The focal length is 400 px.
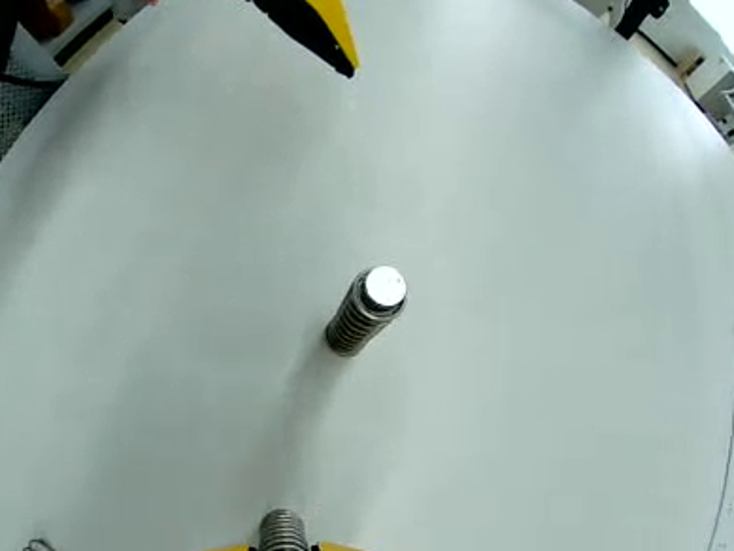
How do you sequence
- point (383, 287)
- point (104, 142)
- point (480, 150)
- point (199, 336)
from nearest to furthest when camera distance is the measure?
point (383, 287) → point (199, 336) → point (104, 142) → point (480, 150)

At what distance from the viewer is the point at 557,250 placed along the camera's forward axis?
207 millimetres

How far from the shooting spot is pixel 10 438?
0.105m

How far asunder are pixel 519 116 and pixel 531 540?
250 millimetres

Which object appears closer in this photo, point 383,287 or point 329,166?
point 383,287

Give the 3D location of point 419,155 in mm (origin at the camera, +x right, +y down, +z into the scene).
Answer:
(30, -64, 205)

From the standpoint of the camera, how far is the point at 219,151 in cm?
17.9

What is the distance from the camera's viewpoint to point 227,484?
125 millimetres

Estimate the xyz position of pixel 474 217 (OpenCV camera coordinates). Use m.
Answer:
(0.055, -0.031, 0.198)

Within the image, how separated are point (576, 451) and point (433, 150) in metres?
0.171

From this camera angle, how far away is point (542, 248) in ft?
0.669

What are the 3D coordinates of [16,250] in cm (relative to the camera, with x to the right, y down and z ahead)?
(-16.3, -2.3, 13.6)

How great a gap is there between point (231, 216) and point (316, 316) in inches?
2.29

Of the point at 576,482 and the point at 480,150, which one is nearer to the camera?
the point at 576,482

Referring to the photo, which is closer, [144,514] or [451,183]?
[144,514]

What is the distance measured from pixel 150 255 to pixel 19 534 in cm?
13.9

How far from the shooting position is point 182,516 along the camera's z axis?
0.116 metres

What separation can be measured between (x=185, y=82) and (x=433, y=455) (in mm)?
230

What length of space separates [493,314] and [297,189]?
0.106m

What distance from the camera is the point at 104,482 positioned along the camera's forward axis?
0.112m

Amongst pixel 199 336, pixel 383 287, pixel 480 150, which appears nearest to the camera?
pixel 383 287

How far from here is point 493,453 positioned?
6.12 inches

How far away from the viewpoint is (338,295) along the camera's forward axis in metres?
0.164
